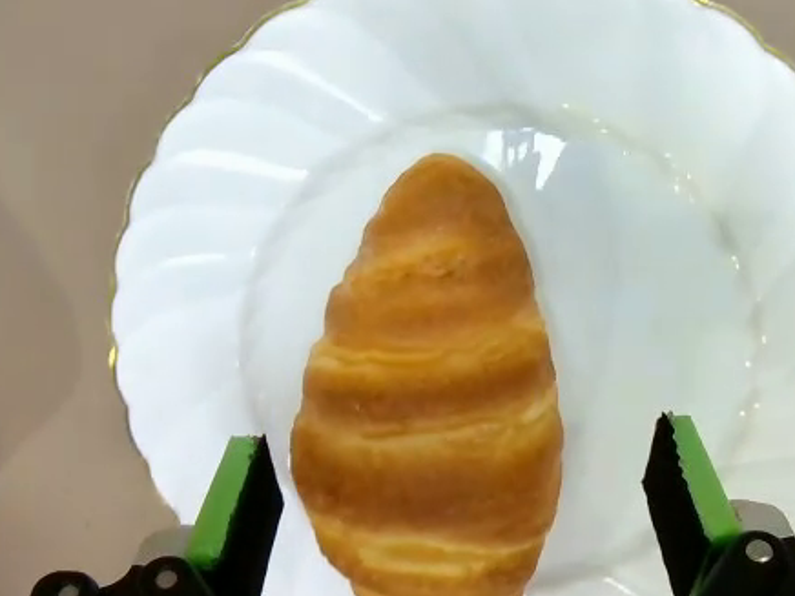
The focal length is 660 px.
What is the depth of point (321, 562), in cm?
19.7
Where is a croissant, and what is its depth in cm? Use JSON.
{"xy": [427, 432], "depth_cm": 14.2}
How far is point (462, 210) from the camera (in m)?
0.147
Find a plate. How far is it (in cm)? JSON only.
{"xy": [691, 205], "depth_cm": 15.8}
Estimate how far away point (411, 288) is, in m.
0.147
